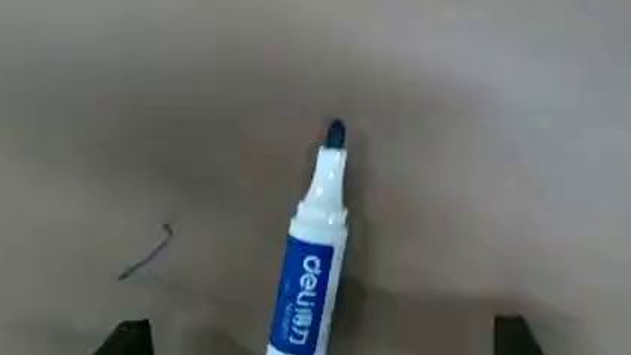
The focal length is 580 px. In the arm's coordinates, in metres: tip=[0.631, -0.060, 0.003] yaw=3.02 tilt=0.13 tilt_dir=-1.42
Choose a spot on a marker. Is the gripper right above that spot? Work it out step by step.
Marker: at (305, 288)
Spot straight below the gripper: (329, 322)
Error right in the picture ≈ -0.004 m
Error up in the picture ≈ 0.013 m
Picture right, in the arm's axes = (cos(yaw), sin(yaw)) = (cos(3.02), sin(3.02)) = (-0.993, 0.121)
Picture up, in the arm's axes = (-sin(yaw), cos(yaw)) = (-0.121, -0.993)
Move = error right * picture right + error up * picture up = -0.004 * (-0.993, 0.121) + 0.013 * (-0.121, -0.993) = (0.002, -0.013) m
Target = tip + move = (0.631, -0.060) + (0.002, -0.013) = (0.633, -0.073) m
Length of the move = sqrt(0.002^2 + (-0.013)^2) = 0.013 m
Lined up (within 0.02 m)? 0.013 < 0.02, so yes
